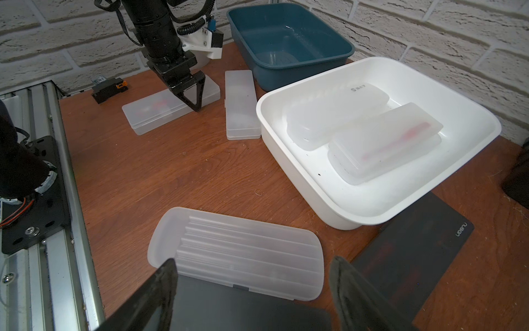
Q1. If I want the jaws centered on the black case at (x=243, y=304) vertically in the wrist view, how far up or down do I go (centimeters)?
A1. down by 12.1

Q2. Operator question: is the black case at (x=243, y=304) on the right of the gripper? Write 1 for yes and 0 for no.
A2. 0

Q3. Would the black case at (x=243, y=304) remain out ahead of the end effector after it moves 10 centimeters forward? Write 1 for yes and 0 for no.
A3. 0

